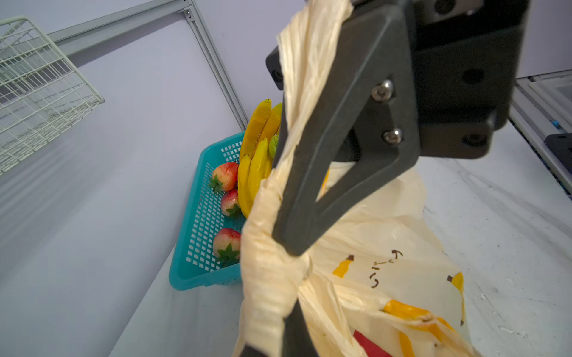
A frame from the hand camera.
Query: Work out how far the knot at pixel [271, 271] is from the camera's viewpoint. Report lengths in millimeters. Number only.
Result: 69
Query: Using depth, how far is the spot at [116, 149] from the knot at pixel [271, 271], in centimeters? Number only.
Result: 46.9
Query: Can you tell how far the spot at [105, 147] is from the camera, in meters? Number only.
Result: 0.384
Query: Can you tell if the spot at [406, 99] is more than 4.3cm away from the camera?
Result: Yep.
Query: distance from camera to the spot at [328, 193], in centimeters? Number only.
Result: 8.1
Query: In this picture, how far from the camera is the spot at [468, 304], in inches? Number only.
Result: 10.0
